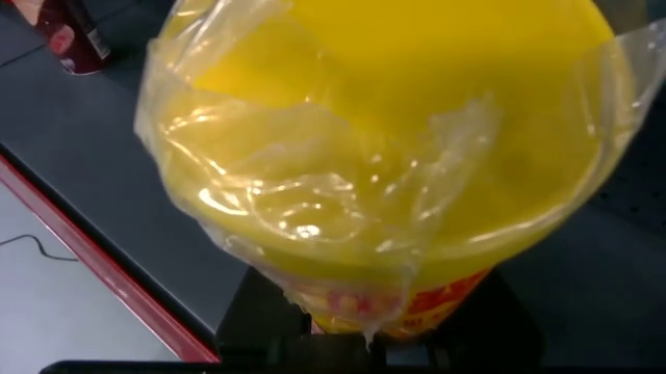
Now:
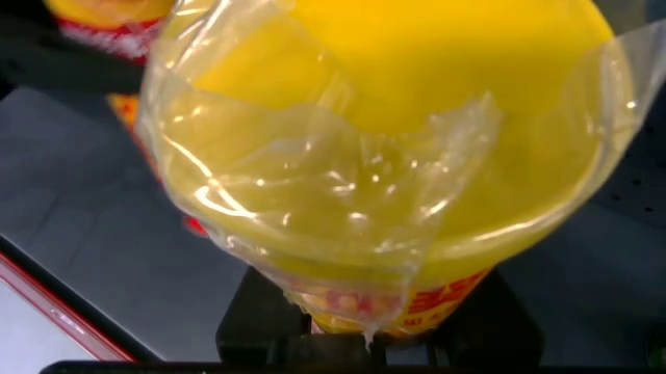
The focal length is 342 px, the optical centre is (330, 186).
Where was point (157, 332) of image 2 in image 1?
[211, 308]
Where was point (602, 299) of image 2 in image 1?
[641, 319]
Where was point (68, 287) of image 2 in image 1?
[129, 259]
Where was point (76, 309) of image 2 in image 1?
[136, 279]
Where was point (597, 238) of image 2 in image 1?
[638, 259]
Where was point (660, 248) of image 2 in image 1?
out of view
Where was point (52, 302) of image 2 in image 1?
[115, 272]
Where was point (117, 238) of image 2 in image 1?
[174, 218]
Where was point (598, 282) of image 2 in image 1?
[638, 301]
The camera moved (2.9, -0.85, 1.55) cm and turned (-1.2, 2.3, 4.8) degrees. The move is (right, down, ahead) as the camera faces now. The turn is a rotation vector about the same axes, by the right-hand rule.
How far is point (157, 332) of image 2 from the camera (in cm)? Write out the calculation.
Match in image 1: (211, 308)
Lens distortion: small
Without the rotation = (211, 308) rotated by (1.2, -2.3, -4.8) degrees = (207, 312)
Parallax in x = 207 - 157 = 50 px
Pixels from centre = 207 - 330 = -123 px
Depth = (focal length × move right - pixels from centre × move ahead) / parallax = (342 × 2.9 - (-123) × 1.55) / 50 = (991.8 - (-190.65)) / 50 = 1182.45 / 50 = 23.6 cm
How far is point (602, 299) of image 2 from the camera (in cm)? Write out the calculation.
Match in image 1: (641, 319)
Lens distortion: small
Without the rotation = (641, 319) rotated by (1.2, -2.3, -4.8) degrees = (624, 282)
Parallax in x = 624 - 602 = 22 px
Pixels from centre = 624 - 330 = 294 px
Depth = (focal length × move right - pixels from centre × move ahead) / parallax = (342 × 2.9 - 294 × 1.55) / 22 = (991.8 - 455.7) / 22 = 536.1 / 22 = 24.4 cm
